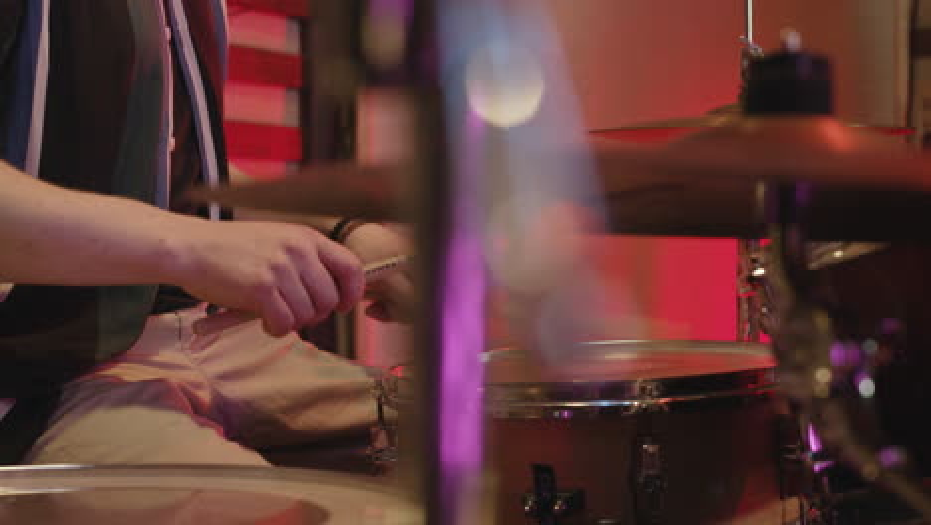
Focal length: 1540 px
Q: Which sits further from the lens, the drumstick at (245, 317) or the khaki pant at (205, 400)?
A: The khaki pant
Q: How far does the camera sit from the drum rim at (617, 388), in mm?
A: 1417 millimetres
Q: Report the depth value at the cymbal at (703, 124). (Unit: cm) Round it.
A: 181 centimetres
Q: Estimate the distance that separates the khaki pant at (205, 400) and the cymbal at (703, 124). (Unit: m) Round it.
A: 0.67 metres
